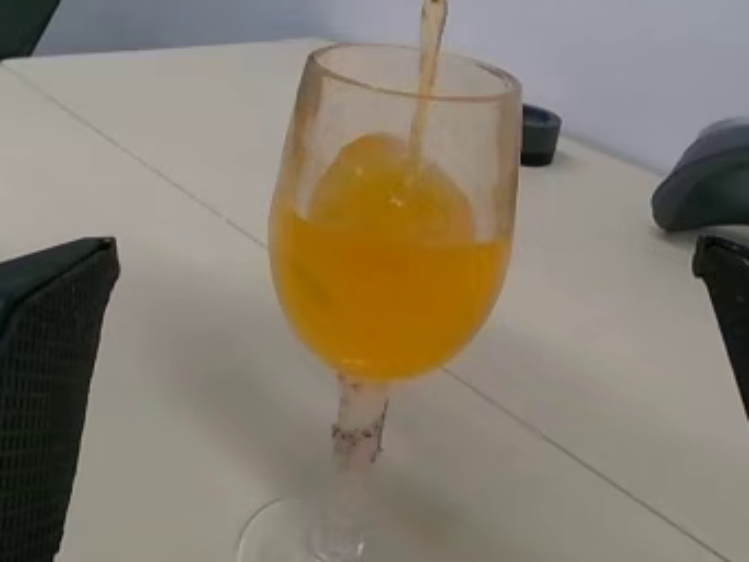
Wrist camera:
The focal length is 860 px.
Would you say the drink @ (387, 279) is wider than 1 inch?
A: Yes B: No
A: Yes
